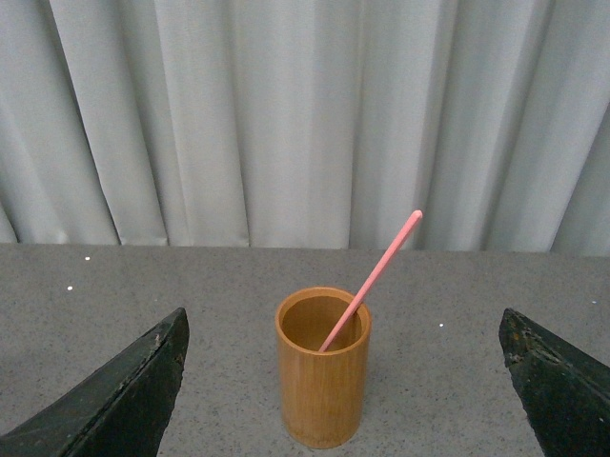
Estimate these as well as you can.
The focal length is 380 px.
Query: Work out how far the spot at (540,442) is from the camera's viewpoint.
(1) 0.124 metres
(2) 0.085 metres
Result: 2
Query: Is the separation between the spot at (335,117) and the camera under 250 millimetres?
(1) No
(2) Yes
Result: 1
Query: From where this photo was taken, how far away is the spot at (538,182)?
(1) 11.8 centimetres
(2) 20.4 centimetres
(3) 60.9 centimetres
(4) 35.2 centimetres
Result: 3
